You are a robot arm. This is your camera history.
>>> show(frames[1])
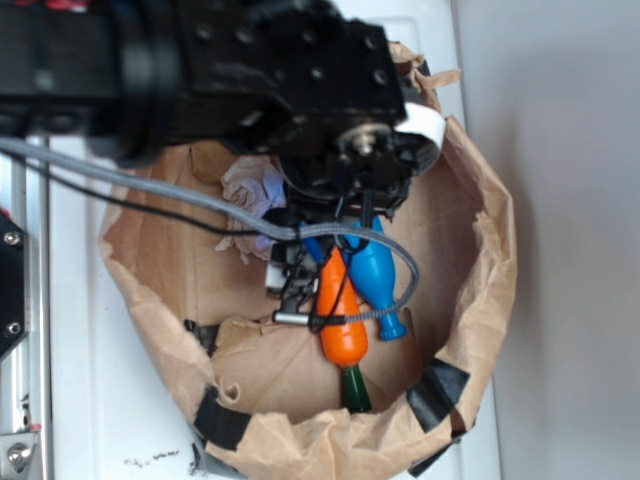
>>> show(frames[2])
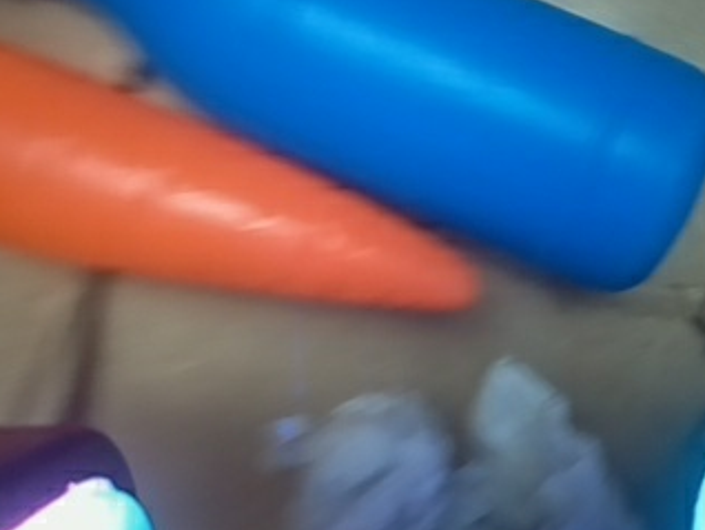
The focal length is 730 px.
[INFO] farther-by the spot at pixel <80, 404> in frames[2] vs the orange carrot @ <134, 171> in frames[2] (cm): 3.2
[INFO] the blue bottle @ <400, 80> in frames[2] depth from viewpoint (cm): 8.9
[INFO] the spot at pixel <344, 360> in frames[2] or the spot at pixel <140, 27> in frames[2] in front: spot at pixel <140, 27> in frames[2]
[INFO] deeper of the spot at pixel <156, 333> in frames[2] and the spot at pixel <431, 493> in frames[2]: spot at pixel <156, 333> in frames[2]
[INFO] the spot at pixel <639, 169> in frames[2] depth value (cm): 8.5
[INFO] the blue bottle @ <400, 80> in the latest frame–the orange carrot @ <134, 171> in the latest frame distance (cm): 3.6
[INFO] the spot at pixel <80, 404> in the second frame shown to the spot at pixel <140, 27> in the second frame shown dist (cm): 6.6
